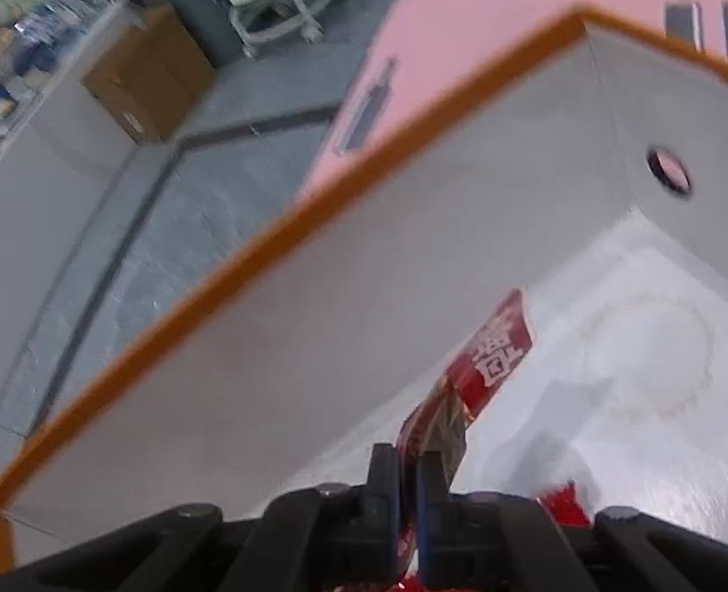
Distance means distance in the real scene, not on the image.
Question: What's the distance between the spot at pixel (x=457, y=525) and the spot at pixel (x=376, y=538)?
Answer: Somewhere around 1.3 cm.

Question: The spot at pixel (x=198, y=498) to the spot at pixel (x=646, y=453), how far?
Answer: Best guess: 18.4 cm.

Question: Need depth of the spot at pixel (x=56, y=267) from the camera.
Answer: 141.4 cm.

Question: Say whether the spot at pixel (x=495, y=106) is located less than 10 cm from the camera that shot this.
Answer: No

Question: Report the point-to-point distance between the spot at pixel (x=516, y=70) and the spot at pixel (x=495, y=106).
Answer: Just about 1.5 cm.

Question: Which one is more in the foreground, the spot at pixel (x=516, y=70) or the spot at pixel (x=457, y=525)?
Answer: The spot at pixel (x=457, y=525) is nearer the lens.

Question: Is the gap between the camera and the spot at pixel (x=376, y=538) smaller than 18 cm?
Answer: Yes

